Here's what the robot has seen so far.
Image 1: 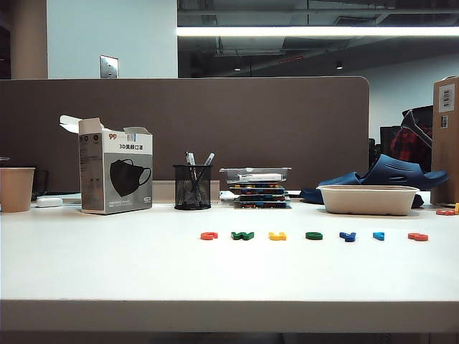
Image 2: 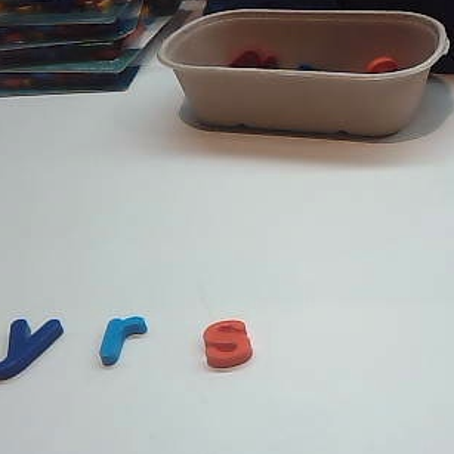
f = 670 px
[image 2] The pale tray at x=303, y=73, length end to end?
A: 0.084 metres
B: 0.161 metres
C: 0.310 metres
B
